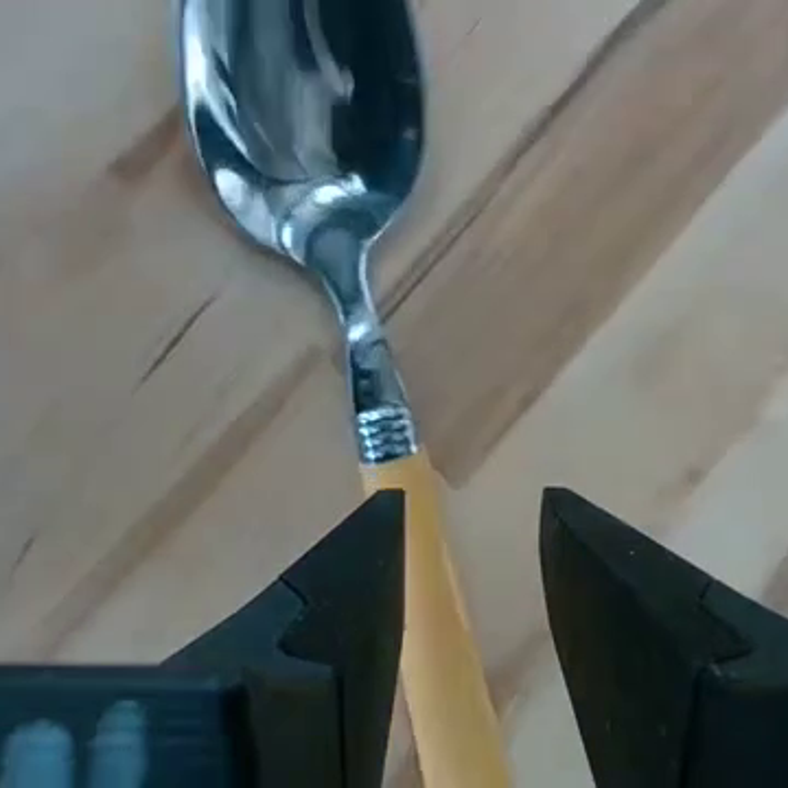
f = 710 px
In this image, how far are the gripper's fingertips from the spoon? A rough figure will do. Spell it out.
Three inches
